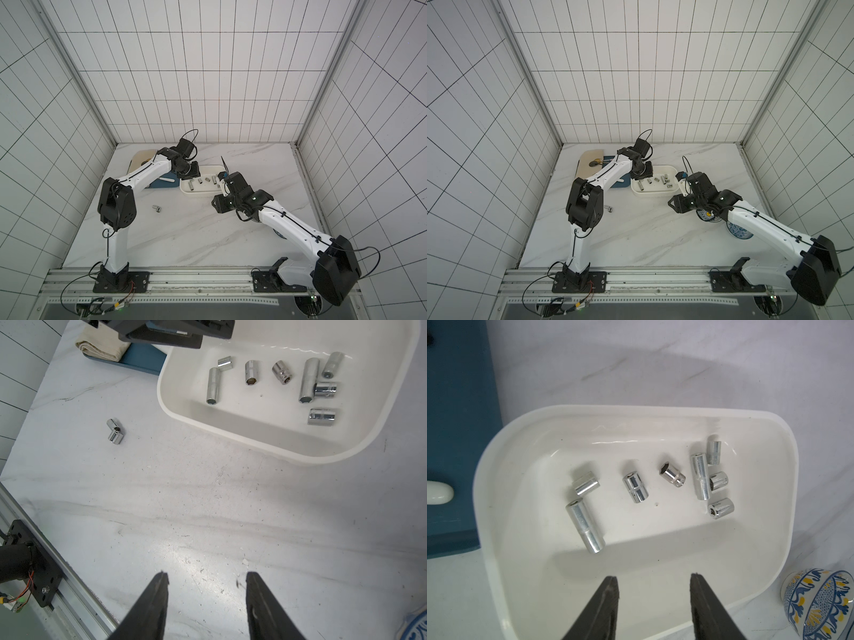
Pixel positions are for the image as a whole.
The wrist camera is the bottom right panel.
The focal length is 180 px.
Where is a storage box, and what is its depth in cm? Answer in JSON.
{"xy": [634, 563], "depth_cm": 19.6}
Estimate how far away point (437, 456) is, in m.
0.128
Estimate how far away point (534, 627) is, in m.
0.118
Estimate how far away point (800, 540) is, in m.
0.294
